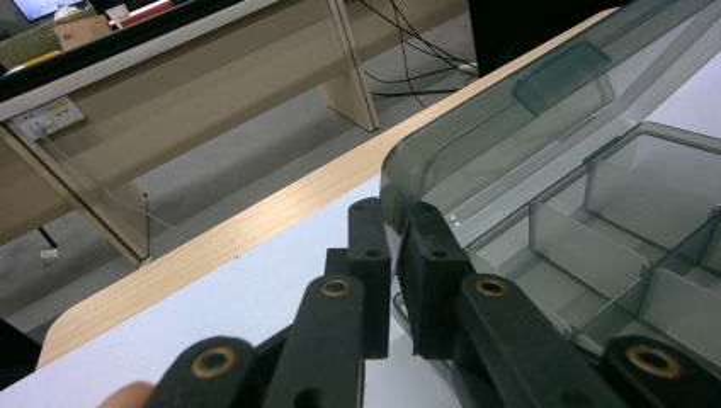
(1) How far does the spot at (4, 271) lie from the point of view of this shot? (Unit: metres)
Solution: 1.841 m
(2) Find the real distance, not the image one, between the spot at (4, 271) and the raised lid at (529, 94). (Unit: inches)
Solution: 100.6 in
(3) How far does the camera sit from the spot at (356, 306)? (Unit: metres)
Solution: 0.065 m
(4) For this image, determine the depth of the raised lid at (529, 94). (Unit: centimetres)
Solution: 10.1 cm
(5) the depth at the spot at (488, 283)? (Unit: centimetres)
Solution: 7.2 cm
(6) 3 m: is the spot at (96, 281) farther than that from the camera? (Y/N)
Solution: N
